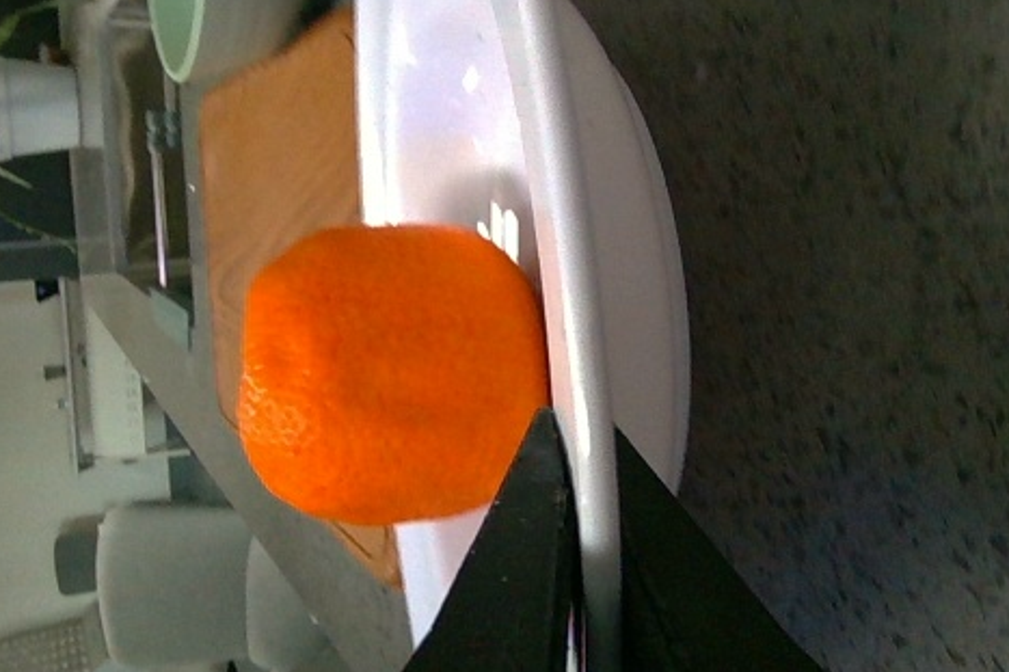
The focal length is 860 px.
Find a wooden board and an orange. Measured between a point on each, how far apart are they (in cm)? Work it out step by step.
Wooden board: pixel (275, 132), depth ≈ 37.9 cm
Orange: pixel (396, 348), depth ≈ 16.8 cm
Difference in the image plane ≈ 10.0 cm
Depth difference = 37.9 − 16.8 = 21.1 cm
Total distance = √(difference in the image plane² + depth difference²) = √(10.0² + 21.1²) = 23.3 cm
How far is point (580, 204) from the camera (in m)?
0.077
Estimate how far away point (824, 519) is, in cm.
15.3
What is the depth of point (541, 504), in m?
0.082
